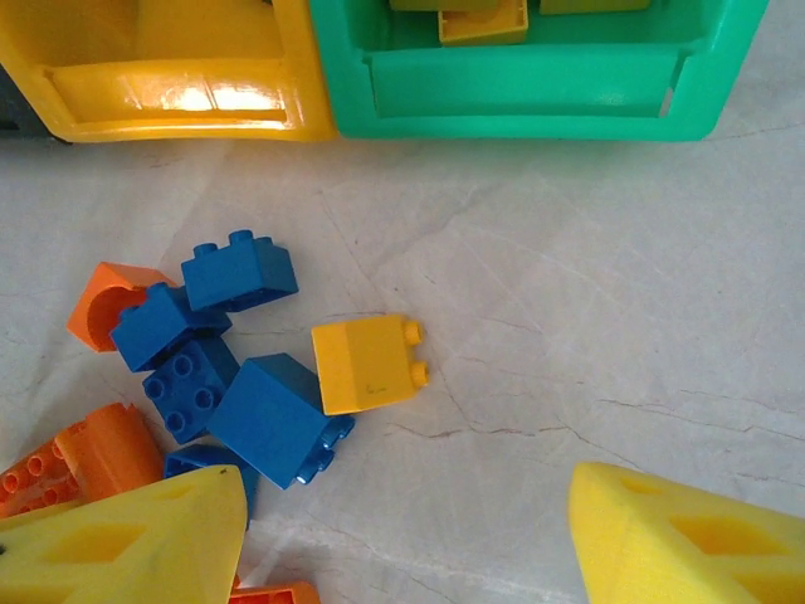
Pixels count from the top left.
Query: To reach the yellow brick at pixel (505, 24) in this image, which way should the hollow yellow lego at pixel (367, 368) go vertically?
1: up
2: down
Result: 1
Query: Pick the yellow bin at pixel (110, 69) as your reference: is the yellow brick at pixel (505, 24) to the left or to the right in the frame?
1: right
2: left
Result: 1
Query: Should the gripper move to the right or to the left in order to pull away from the blue brick at pixel (269, 418)?
1: right
2: left
Result: 1
Query: Left or right: which way does the yellow bin at pixel (110, 69) travel to reach the hollow yellow lego at pixel (367, 368) in this shot?
1: right
2: left
Result: 1
Query: The blue brick at pixel (269, 418) doesn't move. Which direction in the frame, up or down, does the yellow bin at pixel (110, 69) have to travel to reach it?
1: up
2: down
Result: 2
